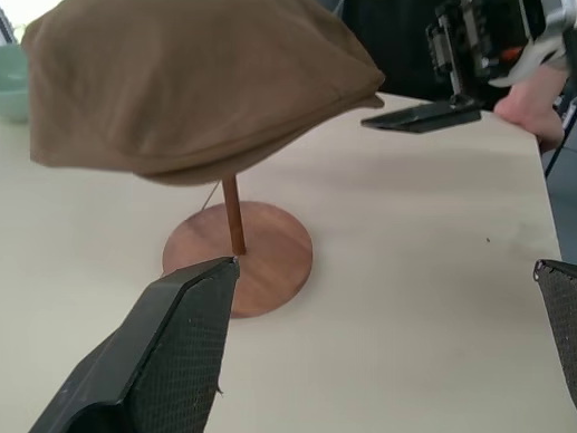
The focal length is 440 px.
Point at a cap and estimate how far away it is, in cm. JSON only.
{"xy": [203, 70], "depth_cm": 23.7}
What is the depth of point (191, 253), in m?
0.400
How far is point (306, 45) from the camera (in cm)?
24.9
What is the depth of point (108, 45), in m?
0.232
